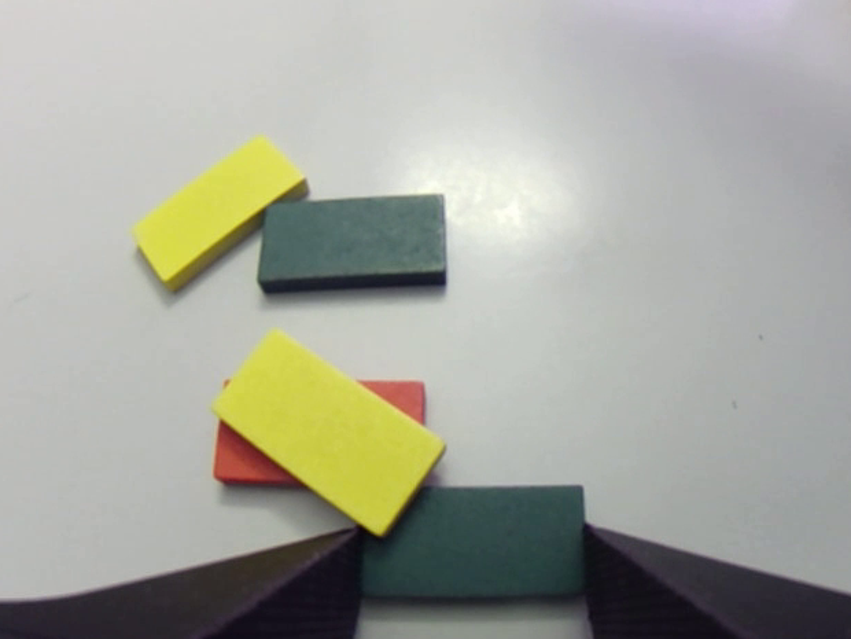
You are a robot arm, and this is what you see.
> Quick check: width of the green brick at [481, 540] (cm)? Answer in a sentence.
To grasp the green brick at [481, 540], the gripper must open about 2.3 cm.
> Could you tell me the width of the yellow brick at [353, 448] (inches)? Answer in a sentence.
Measured across, the yellow brick at [353, 448] comes to 0.8 in.
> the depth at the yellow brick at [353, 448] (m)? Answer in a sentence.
Relative to the camera, the yellow brick at [353, 448] sits at a depth of 0.112 m.
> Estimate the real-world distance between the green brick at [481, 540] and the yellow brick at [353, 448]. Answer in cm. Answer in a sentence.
The estimated distance from the yellow brick at [353, 448] to the green brick at [481, 540] is 3.3 cm.
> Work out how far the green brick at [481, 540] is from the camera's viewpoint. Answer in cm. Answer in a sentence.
From where the picture was taken, the green brick at [481, 540] is about 12.4 cm away.
